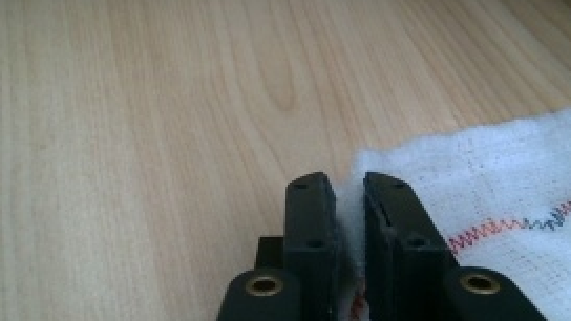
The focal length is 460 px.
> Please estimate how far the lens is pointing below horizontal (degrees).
~60 degrees
